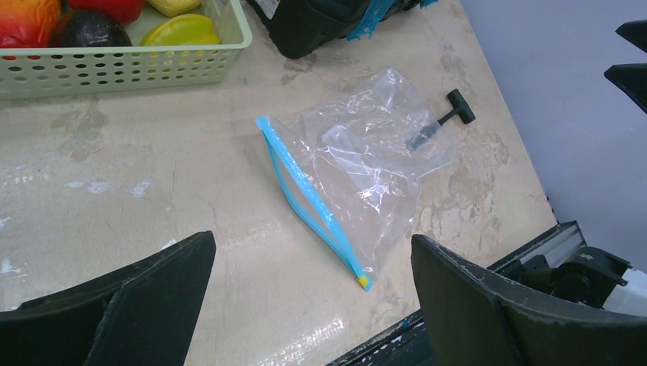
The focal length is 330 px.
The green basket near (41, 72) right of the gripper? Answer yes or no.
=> No
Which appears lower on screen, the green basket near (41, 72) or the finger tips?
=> The finger tips
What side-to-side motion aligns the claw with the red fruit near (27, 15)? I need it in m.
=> Left by 0.256 meters
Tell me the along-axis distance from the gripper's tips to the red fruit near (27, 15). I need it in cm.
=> 22.1 centimeters
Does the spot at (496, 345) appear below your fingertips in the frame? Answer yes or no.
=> Yes
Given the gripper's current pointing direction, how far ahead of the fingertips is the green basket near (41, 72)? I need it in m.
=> 0.178 meters
